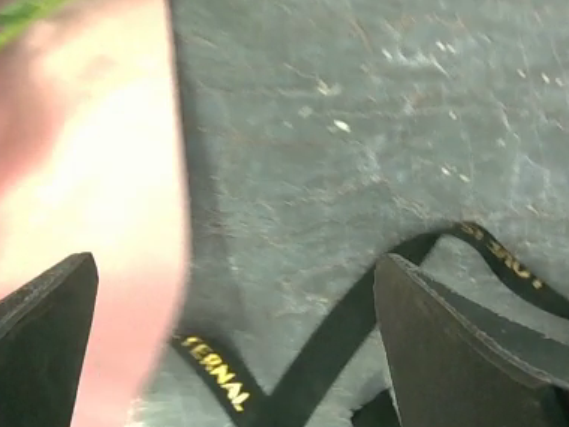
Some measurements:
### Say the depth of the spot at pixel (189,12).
About 36.5 centimetres.

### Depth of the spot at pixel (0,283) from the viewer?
About 35.6 centimetres.

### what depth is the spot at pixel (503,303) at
About 32.6 centimetres.

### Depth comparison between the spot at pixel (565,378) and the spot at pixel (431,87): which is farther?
The spot at pixel (431,87).

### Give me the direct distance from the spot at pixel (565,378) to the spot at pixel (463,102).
About 28.5 centimetres.

